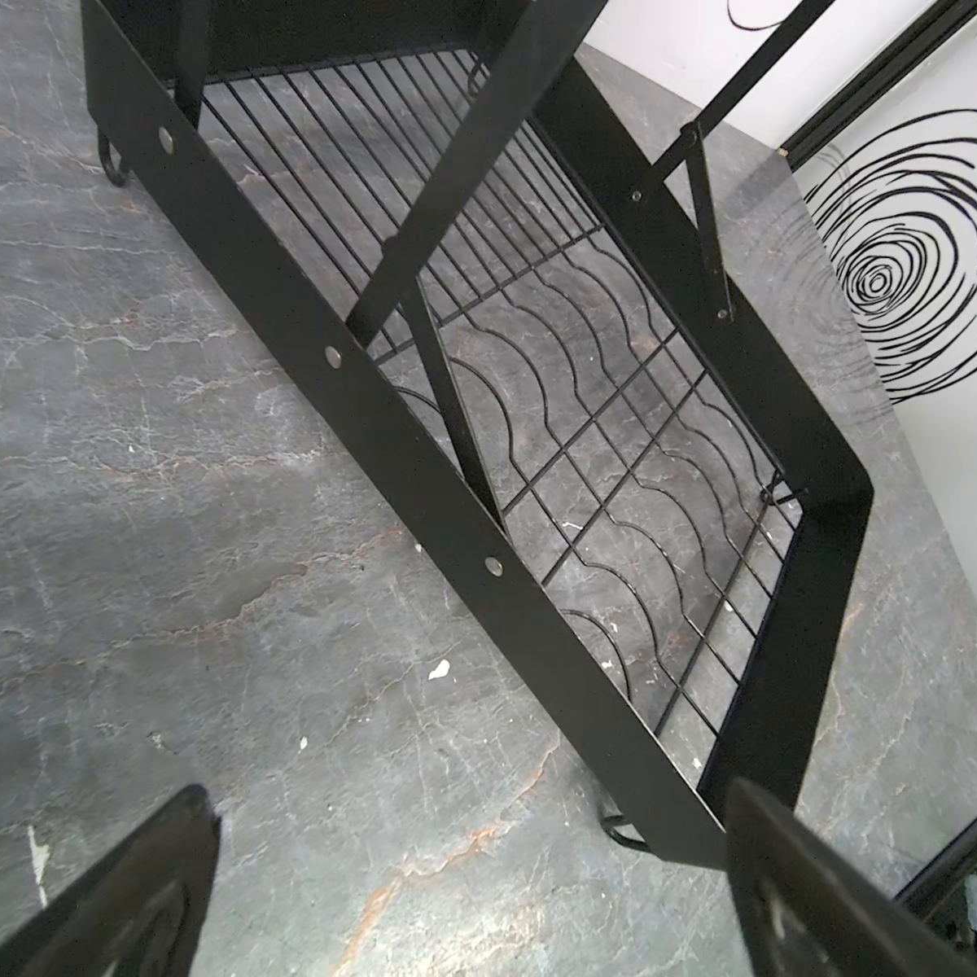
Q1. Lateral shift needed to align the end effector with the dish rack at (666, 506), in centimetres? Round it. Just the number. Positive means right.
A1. +13

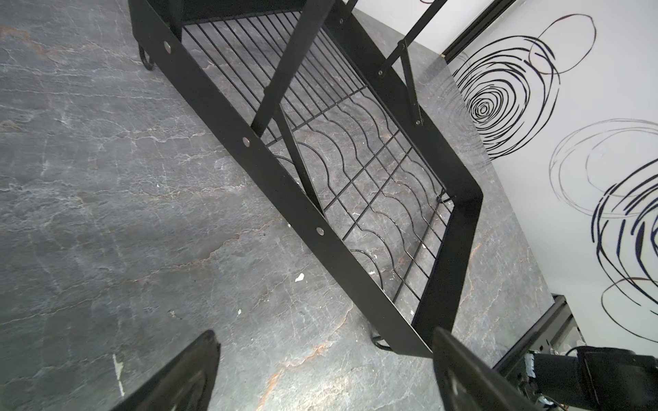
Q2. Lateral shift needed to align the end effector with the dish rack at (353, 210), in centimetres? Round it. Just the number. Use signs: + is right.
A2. +4

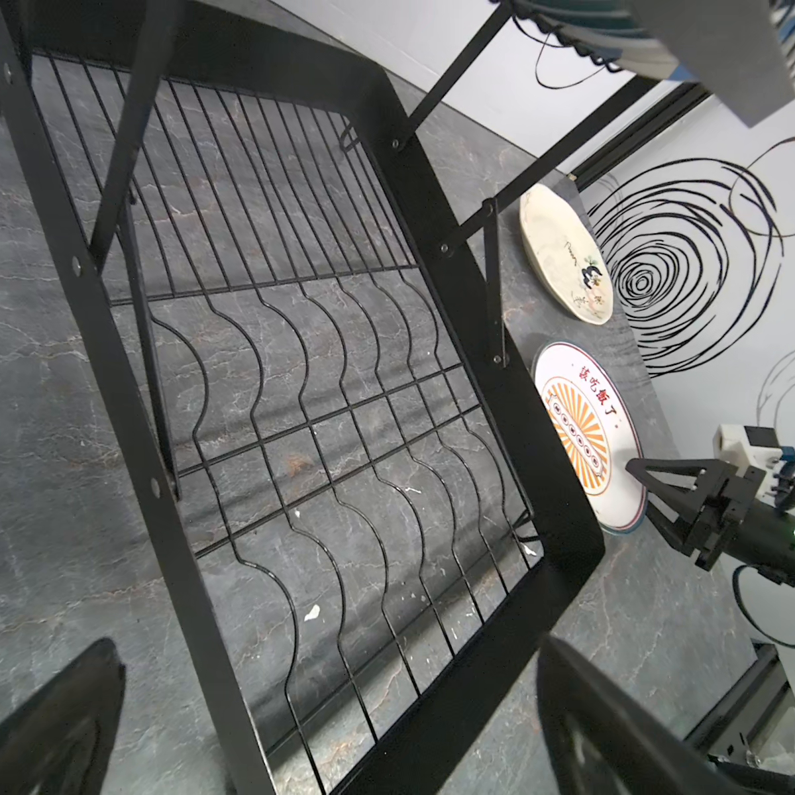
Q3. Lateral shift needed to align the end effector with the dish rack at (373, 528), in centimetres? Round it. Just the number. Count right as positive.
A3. +3

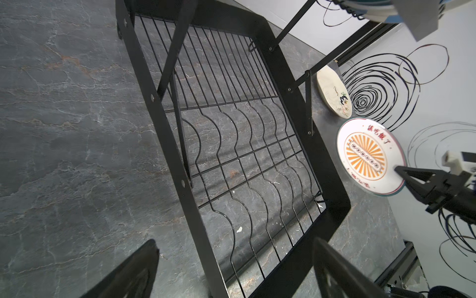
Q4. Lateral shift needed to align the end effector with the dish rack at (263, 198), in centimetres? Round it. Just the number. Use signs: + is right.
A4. +5

